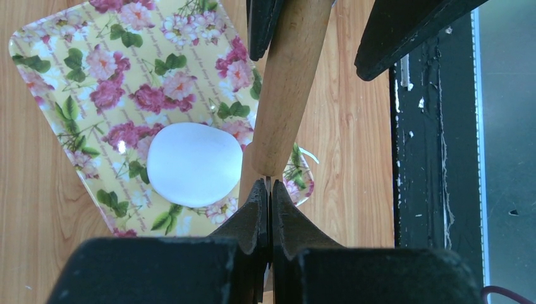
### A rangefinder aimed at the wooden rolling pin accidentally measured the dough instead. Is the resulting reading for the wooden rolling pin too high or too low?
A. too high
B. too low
A.

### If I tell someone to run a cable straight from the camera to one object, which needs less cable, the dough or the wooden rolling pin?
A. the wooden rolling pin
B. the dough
A.

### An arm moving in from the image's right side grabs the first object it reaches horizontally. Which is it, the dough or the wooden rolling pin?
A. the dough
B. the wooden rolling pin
B.

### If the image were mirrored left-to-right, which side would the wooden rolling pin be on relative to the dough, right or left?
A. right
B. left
B.

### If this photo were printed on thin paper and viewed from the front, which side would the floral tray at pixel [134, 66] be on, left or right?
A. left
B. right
A.

